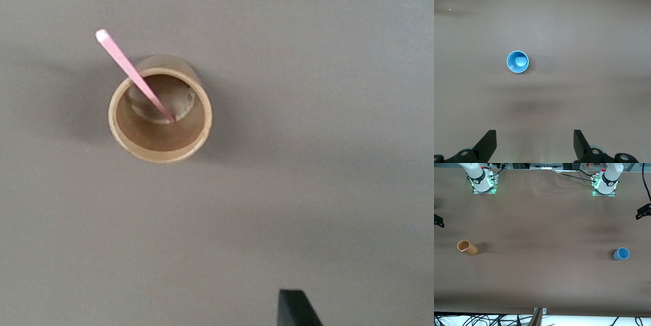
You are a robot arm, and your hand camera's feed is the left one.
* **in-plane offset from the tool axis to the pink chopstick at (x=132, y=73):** left 1cm, then up 7cm
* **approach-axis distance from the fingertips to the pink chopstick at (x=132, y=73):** 23cm
